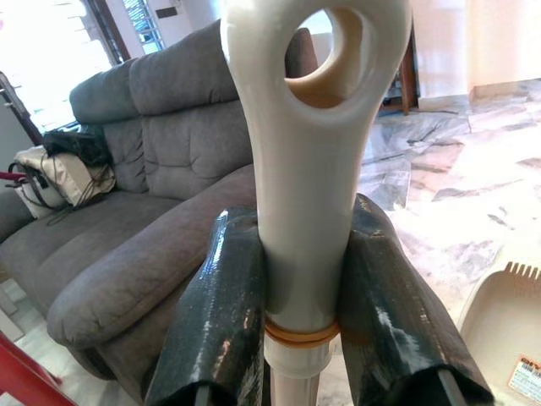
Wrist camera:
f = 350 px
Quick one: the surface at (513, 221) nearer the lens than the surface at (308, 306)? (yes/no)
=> No.
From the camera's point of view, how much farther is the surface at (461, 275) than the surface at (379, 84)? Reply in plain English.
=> Depth difference is 104 centimetres.
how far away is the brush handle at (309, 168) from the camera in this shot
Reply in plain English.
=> Around 6 centimetres.
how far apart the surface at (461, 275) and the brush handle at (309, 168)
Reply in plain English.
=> Looks like 123 centimetres.
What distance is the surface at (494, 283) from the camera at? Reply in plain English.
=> I'd say 48 centimetres.
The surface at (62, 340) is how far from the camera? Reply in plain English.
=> 64 centimetres from the camera.
